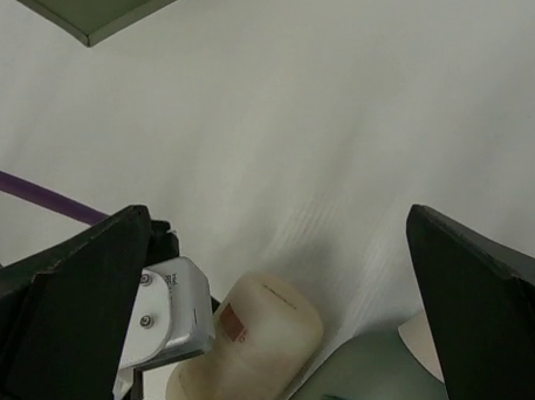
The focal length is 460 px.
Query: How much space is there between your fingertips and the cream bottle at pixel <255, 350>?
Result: Roughly 0.208 m.
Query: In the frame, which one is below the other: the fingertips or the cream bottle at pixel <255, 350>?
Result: The cream bottle at pixel <255, 350>.
